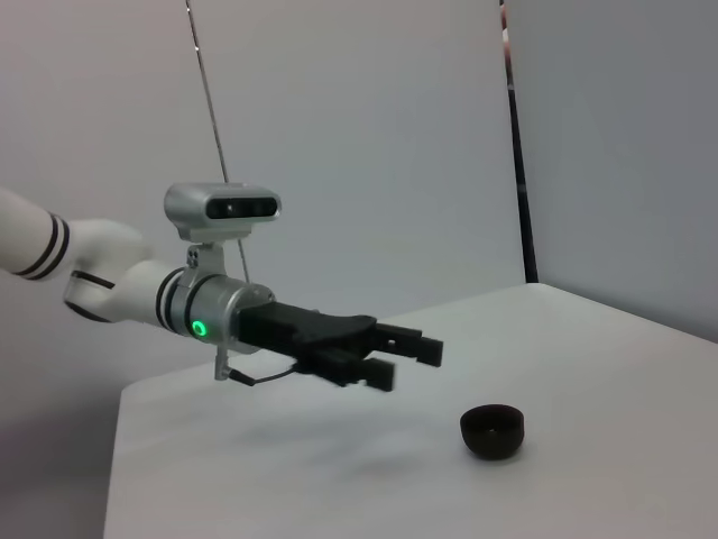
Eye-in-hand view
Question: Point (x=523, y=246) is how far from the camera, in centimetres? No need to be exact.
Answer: 99

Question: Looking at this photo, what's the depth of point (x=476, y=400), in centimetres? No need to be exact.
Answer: 65

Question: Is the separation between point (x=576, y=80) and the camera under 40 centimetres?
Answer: No.

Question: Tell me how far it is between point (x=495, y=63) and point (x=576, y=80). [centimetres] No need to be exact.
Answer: 13

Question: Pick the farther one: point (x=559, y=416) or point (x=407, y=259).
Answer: point (x=407, y=259)

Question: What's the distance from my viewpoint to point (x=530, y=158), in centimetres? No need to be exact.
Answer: 96

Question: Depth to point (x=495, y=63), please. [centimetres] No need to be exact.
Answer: 91

